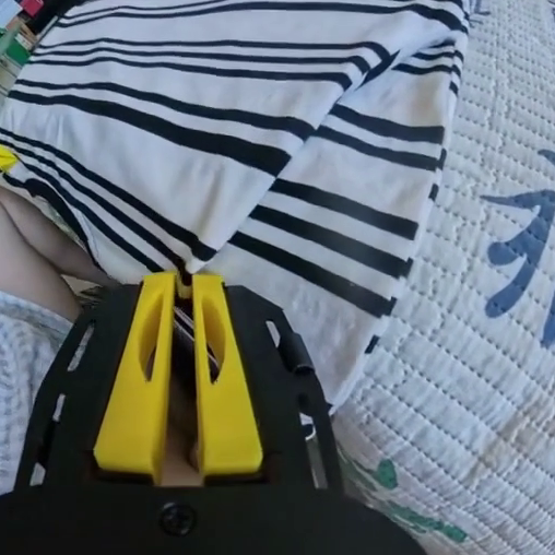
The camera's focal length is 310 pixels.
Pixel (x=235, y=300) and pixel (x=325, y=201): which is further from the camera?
Pixel (x=325, y=201)
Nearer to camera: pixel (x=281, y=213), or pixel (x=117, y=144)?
Pixel (x=281, y=213)
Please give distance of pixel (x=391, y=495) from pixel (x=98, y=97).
33.1 cm
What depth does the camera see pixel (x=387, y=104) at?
15.8 cm
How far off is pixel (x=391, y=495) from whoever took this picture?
12.3 cm
